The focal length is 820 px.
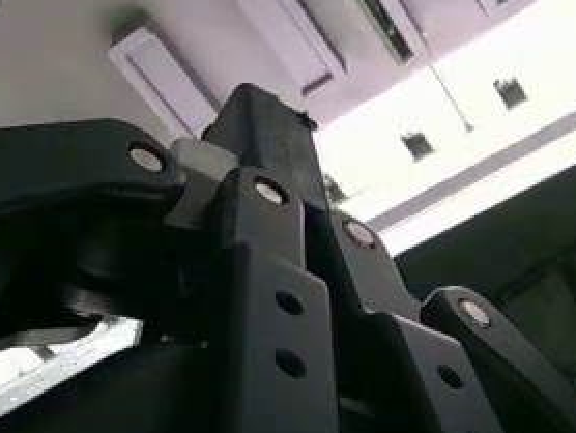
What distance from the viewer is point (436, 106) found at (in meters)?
0.322

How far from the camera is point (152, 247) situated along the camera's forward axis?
4.47 inches

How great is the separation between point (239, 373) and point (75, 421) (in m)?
0.016

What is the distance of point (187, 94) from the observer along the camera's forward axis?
29.4cm

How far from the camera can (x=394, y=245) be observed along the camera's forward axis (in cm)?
35.5

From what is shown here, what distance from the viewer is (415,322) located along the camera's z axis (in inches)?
4.66

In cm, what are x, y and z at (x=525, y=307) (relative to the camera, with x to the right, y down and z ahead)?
(39.6, 15.2, 143.5)

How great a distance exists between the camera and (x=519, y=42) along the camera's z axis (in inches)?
12.12

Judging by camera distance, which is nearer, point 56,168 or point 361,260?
point 56,168

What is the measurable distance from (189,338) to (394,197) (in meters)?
0.252

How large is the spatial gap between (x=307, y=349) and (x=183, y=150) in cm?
5.4

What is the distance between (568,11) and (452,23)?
0.146 ft

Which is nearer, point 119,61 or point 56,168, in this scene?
point 56,168

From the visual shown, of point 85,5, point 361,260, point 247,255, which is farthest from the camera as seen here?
point 85,5

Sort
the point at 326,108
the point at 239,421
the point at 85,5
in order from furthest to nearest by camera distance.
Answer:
the point at 326,108 → the point at 85,5 → the point at 239,421

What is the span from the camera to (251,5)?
276mm

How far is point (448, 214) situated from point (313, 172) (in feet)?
0.684

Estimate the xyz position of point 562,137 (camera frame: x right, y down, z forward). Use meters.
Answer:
(0.106, -0.031, 0.331)

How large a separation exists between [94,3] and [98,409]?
22.9 centimetres

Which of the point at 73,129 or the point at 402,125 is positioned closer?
the point at 73,129

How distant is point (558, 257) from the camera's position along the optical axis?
4.550ft

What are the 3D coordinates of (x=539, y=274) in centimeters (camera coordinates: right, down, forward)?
(41.0, 9.4, 140.1)

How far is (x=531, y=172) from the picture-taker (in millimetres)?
338
